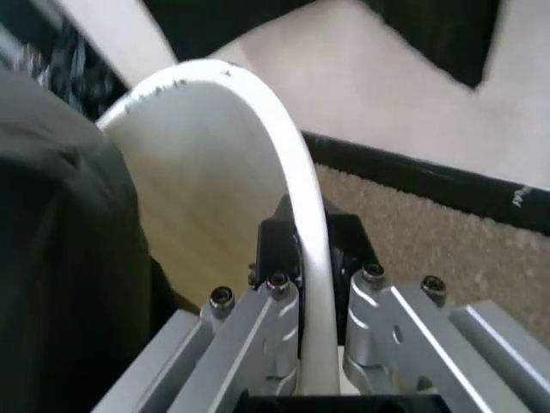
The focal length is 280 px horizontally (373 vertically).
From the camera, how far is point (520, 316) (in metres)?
0.275

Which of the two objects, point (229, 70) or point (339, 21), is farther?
point (339, 21)

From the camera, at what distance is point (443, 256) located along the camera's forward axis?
326 millimetres

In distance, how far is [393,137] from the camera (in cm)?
32.0

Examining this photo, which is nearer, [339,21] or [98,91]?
[339,21]

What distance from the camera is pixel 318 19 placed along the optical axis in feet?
0.857

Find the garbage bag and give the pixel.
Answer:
[60,258]

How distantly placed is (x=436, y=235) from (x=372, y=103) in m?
0.147

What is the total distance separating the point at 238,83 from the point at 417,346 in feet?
0.386

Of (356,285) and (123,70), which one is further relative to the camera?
(123,70)

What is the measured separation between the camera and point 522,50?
0.193 meters

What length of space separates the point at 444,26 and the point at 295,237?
0.401ft

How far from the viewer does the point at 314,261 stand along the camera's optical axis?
100 millimetres

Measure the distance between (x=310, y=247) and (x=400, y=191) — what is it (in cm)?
31.9

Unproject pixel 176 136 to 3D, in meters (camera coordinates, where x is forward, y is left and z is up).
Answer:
(0.186, 0.063, 0.036)

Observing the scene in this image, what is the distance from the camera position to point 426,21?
0.505 feet

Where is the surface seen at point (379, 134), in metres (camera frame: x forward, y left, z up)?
(0.332, -0.128, 0.065)

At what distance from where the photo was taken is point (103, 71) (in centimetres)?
83.6
